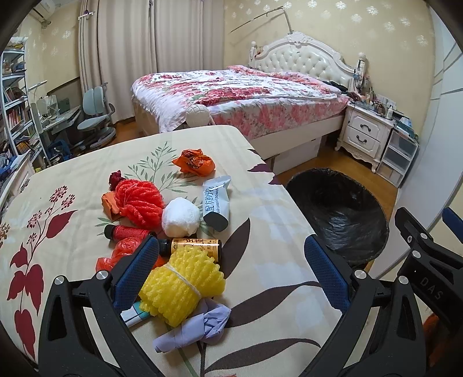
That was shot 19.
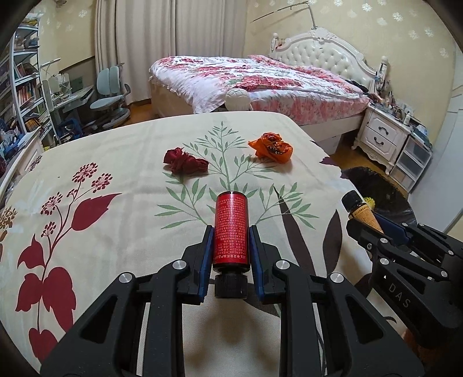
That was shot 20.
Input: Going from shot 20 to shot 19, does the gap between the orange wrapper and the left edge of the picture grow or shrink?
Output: Shrink.
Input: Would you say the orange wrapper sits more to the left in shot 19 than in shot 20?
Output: Yes.
